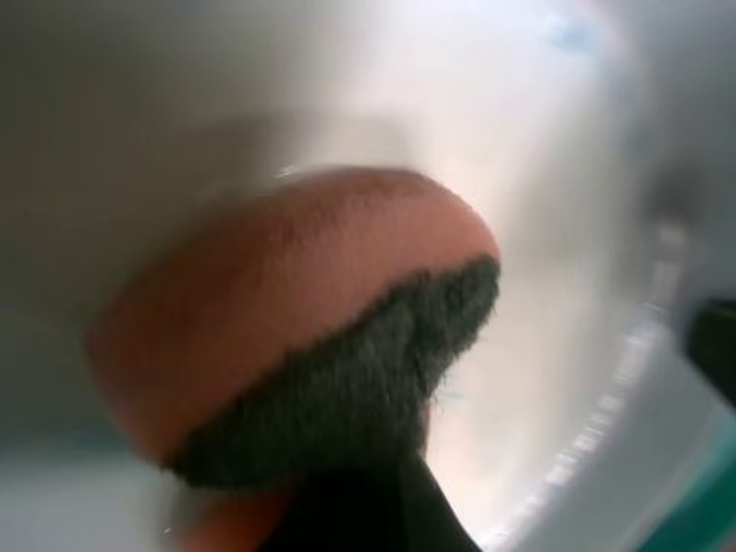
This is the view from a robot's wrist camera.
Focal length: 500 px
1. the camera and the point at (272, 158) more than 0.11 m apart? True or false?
False
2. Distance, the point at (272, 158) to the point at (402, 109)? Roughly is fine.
0.02 m
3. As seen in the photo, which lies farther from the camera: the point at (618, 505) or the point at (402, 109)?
The point at (618, 505)
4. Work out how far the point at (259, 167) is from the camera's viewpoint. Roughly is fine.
0.08 m
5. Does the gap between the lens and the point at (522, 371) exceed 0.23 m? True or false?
False
